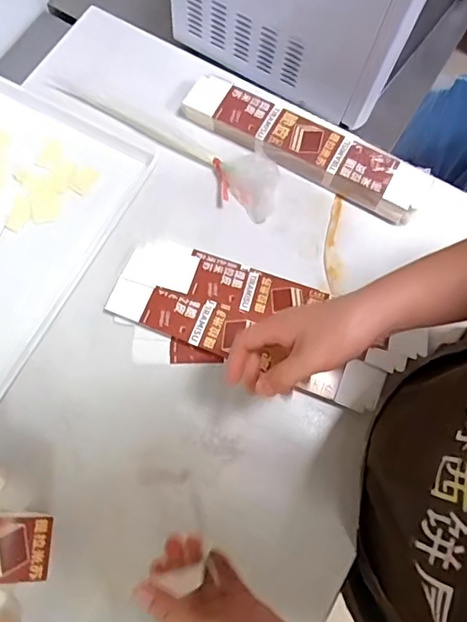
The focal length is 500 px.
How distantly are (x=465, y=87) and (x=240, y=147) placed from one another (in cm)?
72.7

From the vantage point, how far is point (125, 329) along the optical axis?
63.0 centimetres

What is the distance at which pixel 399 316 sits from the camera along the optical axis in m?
0.42

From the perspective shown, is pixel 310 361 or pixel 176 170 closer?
pixel 310 361

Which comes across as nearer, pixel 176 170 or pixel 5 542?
pixel 5 542

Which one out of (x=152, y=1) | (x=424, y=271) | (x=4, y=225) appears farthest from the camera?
(x=152, y=1)

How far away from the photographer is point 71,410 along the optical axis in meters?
0.60

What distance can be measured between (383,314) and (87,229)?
0.42m

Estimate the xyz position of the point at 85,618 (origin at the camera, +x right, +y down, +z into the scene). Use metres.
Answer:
(-0.163, 0.336, 0.543)

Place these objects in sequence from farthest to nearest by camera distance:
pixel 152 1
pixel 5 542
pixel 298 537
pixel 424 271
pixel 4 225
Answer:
pixel 152 1 → pixel 4 225 → pixel 298 537 → pixel 5 542 → pixel 424 271

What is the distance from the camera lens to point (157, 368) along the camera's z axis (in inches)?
24.32

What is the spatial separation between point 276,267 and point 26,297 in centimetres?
33.2

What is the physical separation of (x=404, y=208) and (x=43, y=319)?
49.0cm

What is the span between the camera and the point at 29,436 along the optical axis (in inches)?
23.15

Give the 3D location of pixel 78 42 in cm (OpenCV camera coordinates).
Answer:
(-24.0, -41.6, 74.1)

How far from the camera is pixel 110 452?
59.1 centimetres

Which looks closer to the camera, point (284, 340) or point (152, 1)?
point (284, 340)

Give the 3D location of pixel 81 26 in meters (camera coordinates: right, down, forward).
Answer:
(-0.236, -0.441, 0.742)

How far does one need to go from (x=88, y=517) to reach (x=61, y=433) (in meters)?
0.10

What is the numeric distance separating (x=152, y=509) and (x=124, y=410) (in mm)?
119

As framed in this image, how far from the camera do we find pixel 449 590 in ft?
1.04

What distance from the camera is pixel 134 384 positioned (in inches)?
24.03

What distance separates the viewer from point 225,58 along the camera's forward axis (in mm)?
731
